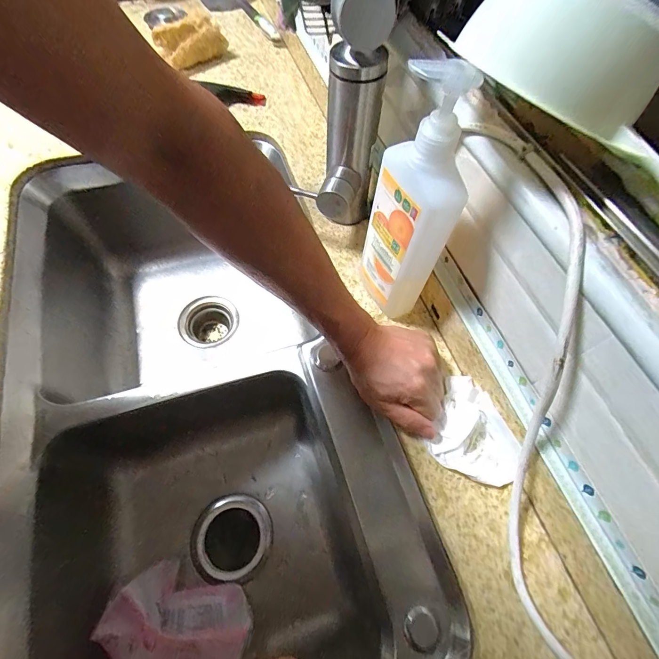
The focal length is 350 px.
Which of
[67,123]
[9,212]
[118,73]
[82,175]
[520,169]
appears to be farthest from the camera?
[82,175]

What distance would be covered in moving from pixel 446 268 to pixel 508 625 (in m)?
0.328

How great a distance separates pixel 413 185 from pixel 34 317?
0.480 meters

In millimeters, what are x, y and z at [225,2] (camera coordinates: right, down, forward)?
(-235, -742, 800)

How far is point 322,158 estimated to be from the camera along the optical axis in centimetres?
53.9

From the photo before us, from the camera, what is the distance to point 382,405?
34.4cm

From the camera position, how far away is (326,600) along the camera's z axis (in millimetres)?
436

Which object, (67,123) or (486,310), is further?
(486,310)

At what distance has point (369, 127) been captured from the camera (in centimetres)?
38.7

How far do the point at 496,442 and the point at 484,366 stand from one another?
8.1cm

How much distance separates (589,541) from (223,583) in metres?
0.408

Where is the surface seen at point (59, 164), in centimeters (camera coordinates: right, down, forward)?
(-40.2, -24.6, 52.5)

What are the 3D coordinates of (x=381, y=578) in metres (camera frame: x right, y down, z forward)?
(0.049, 0.236, 0.334)

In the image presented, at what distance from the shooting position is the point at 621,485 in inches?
10.15

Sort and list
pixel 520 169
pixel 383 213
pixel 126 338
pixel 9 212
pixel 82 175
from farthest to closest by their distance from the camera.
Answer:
1. pixel 126 338
2. pixel 82 175
3. pixel 9 212
4. pixel 383 213
5. pixel 520 169

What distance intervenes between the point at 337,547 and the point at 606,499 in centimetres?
32.4

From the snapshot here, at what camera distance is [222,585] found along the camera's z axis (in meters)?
0.441

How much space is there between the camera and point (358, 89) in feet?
1.113

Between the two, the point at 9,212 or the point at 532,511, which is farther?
the point at 9,212

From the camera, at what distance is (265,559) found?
0.467 meters

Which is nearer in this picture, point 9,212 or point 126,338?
point 9,212

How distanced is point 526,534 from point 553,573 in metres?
0.034

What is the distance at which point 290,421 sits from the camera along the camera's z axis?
53.3cm
